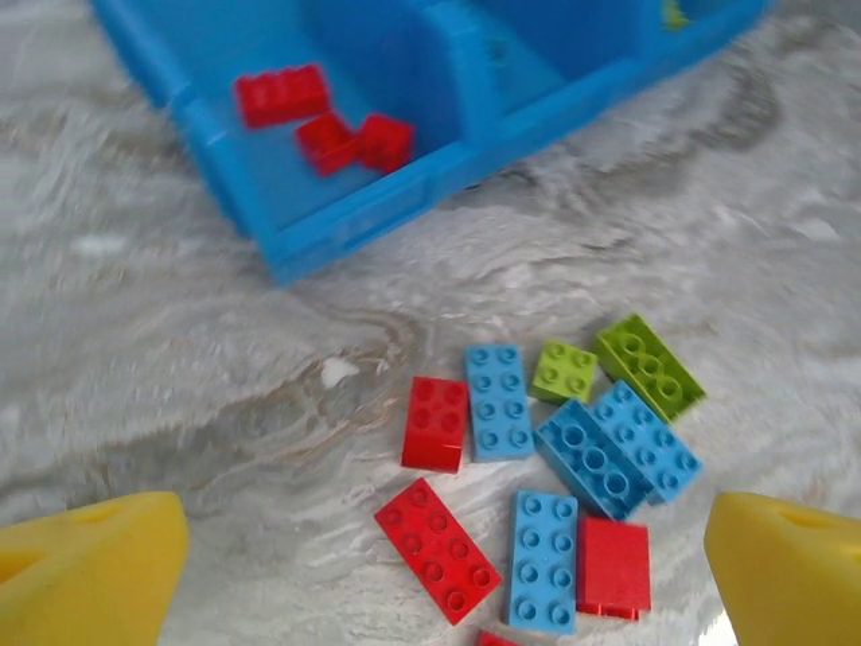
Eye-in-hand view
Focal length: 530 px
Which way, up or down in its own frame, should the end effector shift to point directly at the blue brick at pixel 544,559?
down
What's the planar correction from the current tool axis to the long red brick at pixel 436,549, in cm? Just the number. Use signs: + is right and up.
[-0.3, -13.9]
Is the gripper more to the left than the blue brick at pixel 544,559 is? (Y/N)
Y.
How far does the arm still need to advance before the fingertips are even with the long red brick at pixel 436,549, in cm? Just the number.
11.6
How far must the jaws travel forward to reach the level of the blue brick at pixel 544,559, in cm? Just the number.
11.5
